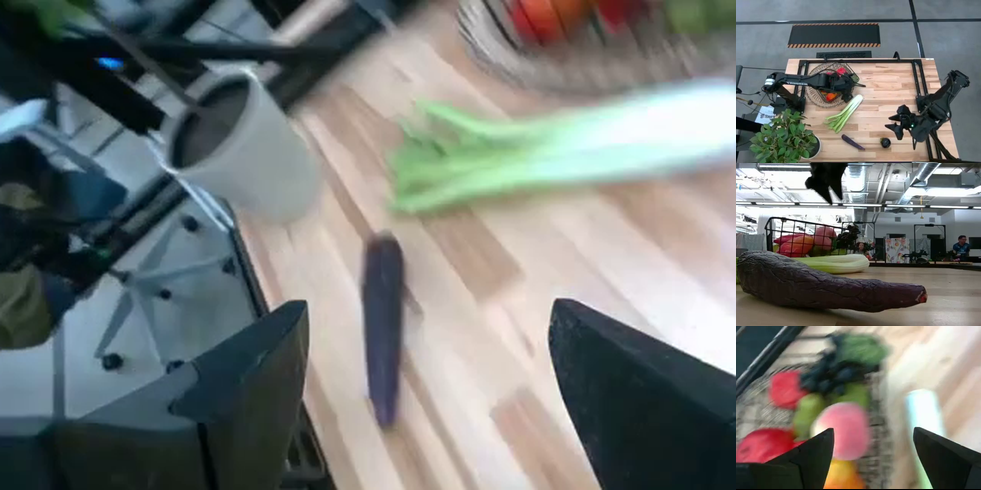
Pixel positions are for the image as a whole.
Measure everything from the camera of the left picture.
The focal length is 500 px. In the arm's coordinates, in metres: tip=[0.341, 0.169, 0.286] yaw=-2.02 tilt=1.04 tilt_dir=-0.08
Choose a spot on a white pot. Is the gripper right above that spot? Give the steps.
White pot: at (251, 142)
Where the gripper would land: (642, 472)
Offset right in the image ≈ -0.251 m
Offset up in the image ≈ 0.290 m
Image right, in the arm's axes = (cos(yaw), sin(yaw)) = (cos(-2.02), sin(-2.02)) = (-0.434, -0.901)
Image up, in the arm's axes = (-sin(yaw), cos(yaw)) = (0.901, -0.434)
Move = offset right × image right + offset up × image up = -0.251 × (-0.434, -0.901) + 0.290 × (0.901, -0.434) = (0.370, 0.100) m
Target = tip + move = (0.341, 0.169) + (0.370, 0.100) = (0.711, 0.269) m
Length of the move = √(0.370² + 0.100²) = 0.383 m
Lined up (within 0.02 m)? 0.383 ≥ 0.02, so no
